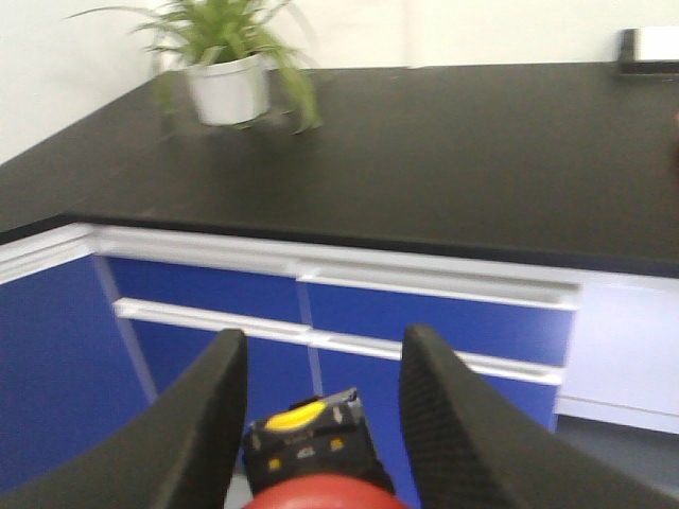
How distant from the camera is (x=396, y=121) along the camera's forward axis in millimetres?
1019

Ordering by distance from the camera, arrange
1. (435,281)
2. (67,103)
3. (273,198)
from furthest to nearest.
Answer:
(67,103) > (273,198) > (435,281)

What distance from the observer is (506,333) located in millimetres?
737

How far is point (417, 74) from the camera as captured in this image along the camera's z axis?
123.8cm

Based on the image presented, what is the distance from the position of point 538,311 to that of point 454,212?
6.67 inches

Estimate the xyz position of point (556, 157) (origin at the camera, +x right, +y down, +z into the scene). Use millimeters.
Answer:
(350, -112, 812)

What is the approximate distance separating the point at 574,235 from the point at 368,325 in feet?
1.068

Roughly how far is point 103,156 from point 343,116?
488mm

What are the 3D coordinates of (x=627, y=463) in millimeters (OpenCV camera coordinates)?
(663, 520, 1174)

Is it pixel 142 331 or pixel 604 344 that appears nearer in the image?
pixel 142 331

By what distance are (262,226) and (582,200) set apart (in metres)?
0.439

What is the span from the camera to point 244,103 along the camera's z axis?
3.556 feet

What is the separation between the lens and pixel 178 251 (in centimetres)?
86.3

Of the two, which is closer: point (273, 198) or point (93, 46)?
point (273, 198)

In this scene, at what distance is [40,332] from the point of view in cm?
93.3

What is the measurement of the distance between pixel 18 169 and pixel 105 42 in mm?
421

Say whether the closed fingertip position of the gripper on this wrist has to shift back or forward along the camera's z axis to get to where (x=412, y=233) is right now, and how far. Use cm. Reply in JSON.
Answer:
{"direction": "forward", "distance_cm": 57.4}

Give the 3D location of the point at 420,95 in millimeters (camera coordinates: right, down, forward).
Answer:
(196, -285, 1118)

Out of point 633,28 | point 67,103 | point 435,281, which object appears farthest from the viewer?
point 67,103

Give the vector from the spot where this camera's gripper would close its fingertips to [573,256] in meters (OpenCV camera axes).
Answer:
(0.284, 0.000, 0.494)

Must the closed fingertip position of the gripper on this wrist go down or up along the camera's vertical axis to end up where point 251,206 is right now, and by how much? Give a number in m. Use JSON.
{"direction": "up", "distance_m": 0.067}

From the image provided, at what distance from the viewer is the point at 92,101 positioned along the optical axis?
128.8 cm

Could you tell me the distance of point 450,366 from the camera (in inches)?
3.72

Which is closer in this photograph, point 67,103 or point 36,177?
point 36,177

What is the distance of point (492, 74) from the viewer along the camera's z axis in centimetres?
116.8

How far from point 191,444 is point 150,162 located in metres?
0.994

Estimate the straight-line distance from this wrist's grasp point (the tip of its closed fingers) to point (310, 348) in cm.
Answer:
71.8
